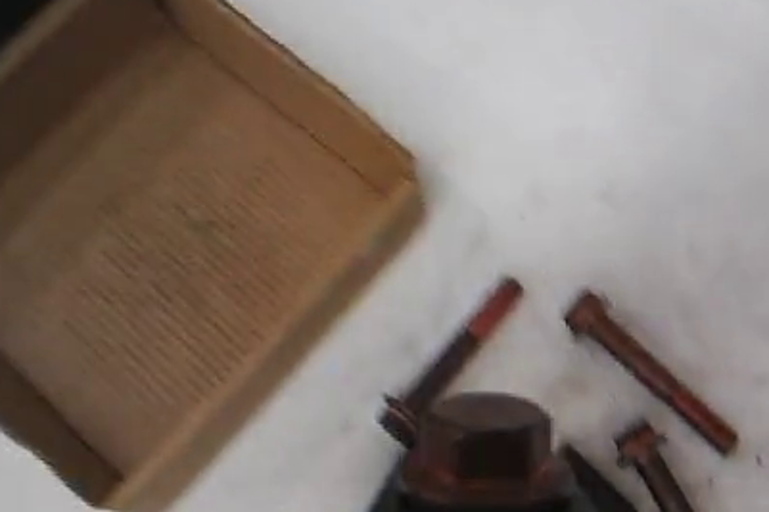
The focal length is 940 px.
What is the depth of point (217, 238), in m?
0.418
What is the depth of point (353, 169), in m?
0.426
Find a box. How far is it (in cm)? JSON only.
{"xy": [119, 236], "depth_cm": 42.0}
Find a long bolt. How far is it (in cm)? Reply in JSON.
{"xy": [639, 442], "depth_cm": 36.6}
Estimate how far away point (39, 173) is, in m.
0.432
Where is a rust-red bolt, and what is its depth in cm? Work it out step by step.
Location: (587, 317)
Edges: (575, 303), (728, 454)
Span in pixels = √((728 - 575)² + (454 - 303)²) = 215 px
True span ≈ 8.3 cm
Distance = focal length · true span / span in pixels = 940 · 8.3 / 215 = 36.3 cm
